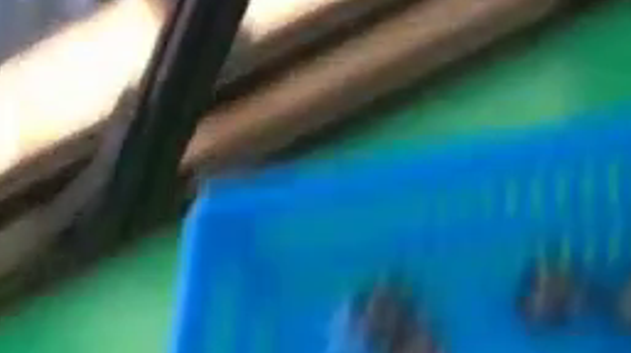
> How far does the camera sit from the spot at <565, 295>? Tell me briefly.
It's 9.0 in away.
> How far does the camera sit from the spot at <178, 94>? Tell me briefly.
It's 10.8 in away.
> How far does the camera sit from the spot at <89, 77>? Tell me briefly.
It's 14.3 in away.
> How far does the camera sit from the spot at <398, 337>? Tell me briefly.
It's 9.2 in away.
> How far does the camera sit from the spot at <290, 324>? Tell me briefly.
It's 9.9 in away.
